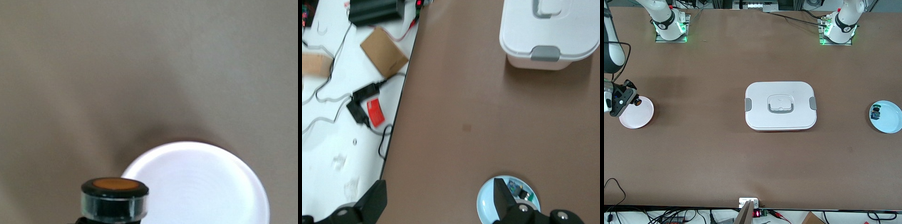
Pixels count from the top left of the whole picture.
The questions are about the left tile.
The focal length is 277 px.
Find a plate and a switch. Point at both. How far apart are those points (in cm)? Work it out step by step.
Plate: pixel (207, 213), depth ≈ 34.7 cm
Switch: pixel (113, 208), depth ≈ 12.5 cm
Offset across the image ≈ 12.0 cm
Depth offset = 34.7 - 12.5 = 22.2 cm
Straight-line distance = √(offset across the image² + depth offset²) = √(12.0² + 22.2²) = 25.2 cm
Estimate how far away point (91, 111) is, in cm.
34.9
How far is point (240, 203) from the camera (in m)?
0.335
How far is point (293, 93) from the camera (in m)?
0.301
